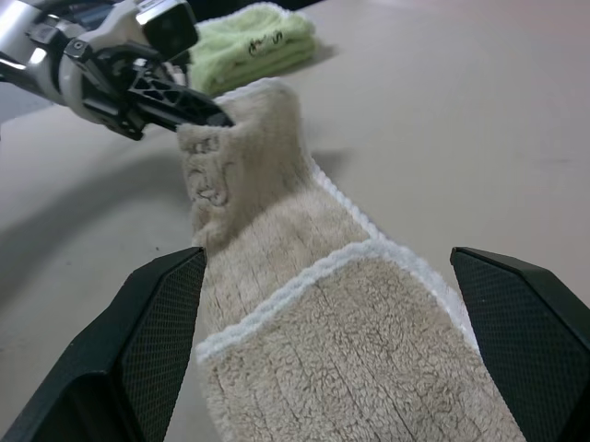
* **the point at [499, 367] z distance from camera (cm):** 8.0
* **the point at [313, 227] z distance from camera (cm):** 22.5
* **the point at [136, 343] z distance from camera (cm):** 6.1
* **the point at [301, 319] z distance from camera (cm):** 17.2
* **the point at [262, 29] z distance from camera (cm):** 47.4
